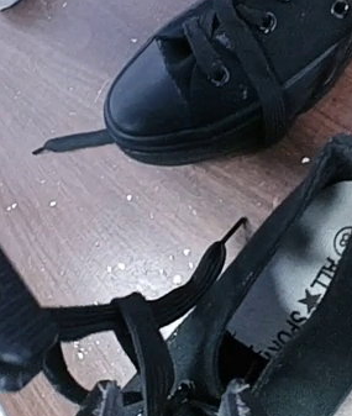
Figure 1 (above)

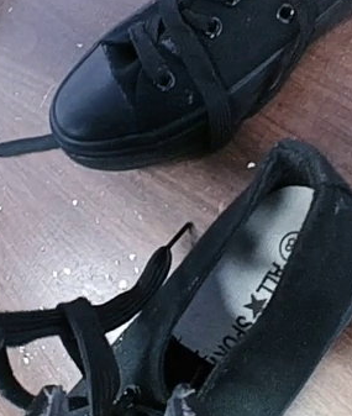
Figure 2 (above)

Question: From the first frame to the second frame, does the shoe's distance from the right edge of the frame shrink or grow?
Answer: Grow.

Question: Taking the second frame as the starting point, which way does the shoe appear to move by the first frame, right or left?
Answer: Right.

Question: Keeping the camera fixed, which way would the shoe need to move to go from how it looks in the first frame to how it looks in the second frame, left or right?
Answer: Left.

